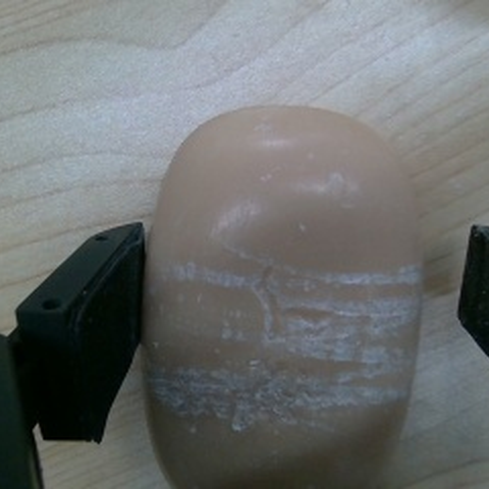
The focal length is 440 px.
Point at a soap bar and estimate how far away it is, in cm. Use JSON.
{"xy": [284, 280], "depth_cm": 7.2}
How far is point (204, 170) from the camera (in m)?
0.07
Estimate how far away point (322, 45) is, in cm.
10.1
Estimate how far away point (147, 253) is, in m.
0.08
